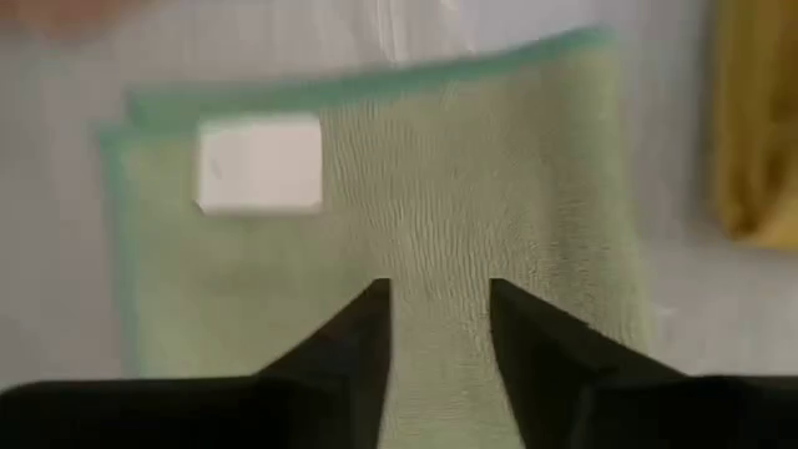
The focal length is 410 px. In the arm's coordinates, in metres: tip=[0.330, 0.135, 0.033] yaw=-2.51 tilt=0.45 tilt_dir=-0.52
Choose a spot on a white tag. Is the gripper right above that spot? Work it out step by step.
White tag: pixel (259, 162)
Where the gripper would land: (458, 280)
Offset right in the image ≈ -0.078 m
Offset up in the image ≈ 0.046 m
Image right, in the arm's axes = (cos(yaw), sin(yaw)) = (cos(-2.51), sin(-2.51)) = (-0.807, -0.590)
Image up, in the arm's axes = (-sin(yaw), cos(yaw)) = (0.590, -0.807)
Move = offset right × image right + offset up × image up = -0.078 × (-0.807, -0.590) + 0.046 × (0.590, -0.807) = (0.090, 0.009) m
New position = tip + move = (0.330, 0.135) + (0.090, 0.009) = (0.420, 0.144) m
Length of the move = √(0.090² + 0.009²) = 0.090 m
Lined up (within 0.02 m)? 0.090 ≥ 0.02, so no
